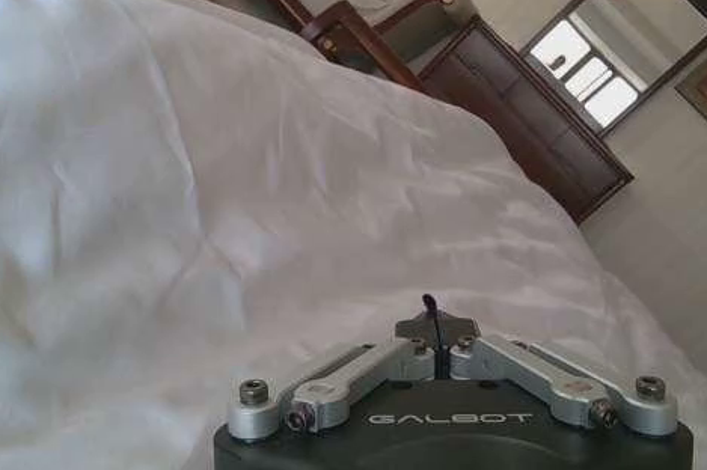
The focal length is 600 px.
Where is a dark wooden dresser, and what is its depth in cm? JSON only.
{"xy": [480, 76], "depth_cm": 301.4}
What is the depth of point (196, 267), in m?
0.25
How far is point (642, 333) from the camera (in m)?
1.09
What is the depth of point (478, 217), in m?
0.71
